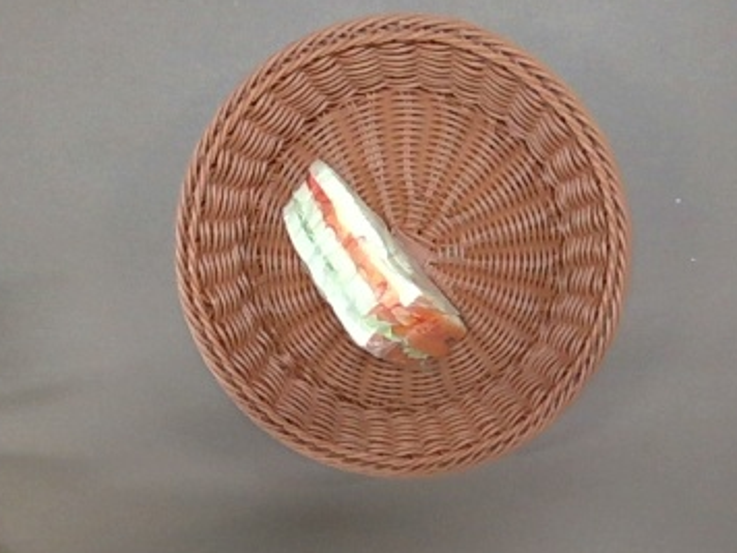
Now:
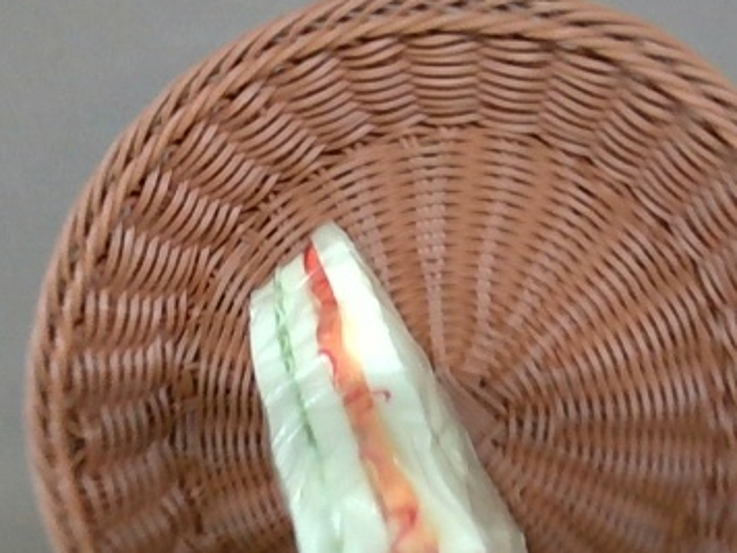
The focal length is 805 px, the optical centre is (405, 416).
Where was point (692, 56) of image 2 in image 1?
[486, 32]
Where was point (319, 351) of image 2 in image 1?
[326, 226]
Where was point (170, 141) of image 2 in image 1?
[227, 134]
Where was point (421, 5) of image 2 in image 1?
[342, 34]
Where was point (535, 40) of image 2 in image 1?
[404, 41]
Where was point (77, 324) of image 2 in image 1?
[197, 241]
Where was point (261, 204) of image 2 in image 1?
[277, 157]
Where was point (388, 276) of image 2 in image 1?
[354, 183]
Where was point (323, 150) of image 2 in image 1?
[305, 120]
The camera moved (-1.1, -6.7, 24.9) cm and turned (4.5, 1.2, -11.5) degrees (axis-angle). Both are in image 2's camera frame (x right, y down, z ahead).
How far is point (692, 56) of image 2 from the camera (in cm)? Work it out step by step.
In image 1: (486, 32)
Lens distortion: small
With the camera's turn undone = (486, 32) rotated by (-4.5, -1.2, 11.5) degrees = (533, 129)
Disparity in x = 533 - 692 = -159 px
Pixels from centre = 533 - 405 = 128 px
Depth = (focal length * move right - pixels from centre * move ahead) / disparity = (805 * (-1.1) - 128 * 24.9) / (-159) = (-885.5 - 3187.2) / (-159) = -4072.7 / (-159) = 25.6 cm
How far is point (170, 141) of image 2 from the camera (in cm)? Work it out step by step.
In image 1: (227, 134)
Lens distortion: small
With the camera's turn undone = (227, 134) rotated by (-4.5, -1.2, 11.5) degrees = (267, 171)
Disparity in x = 267 - 170 = 97 px
Pixels from centre = 267 - 405 = -138 px
Depth = (focal length * move right - pixels from centre * move ahead) / disparity = (805 * (-1.1) - (-138) * 24.9) / 97 = (-885.5 - (-3436.2)) / 97 = 2550.7 / 97 = 26.3 cm
